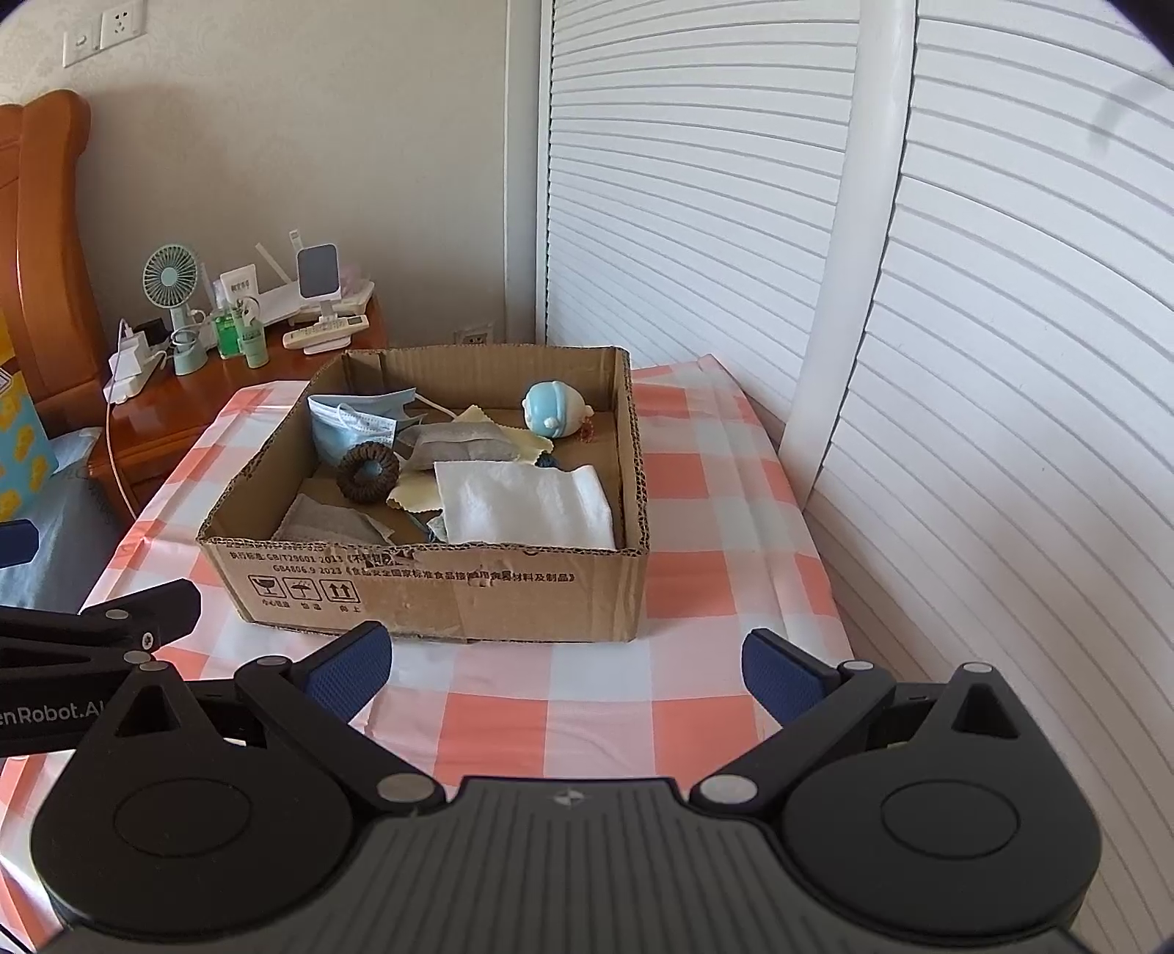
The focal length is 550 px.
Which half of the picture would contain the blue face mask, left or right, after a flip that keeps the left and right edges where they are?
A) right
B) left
B
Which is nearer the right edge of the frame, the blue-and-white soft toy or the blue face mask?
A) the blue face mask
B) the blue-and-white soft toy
B
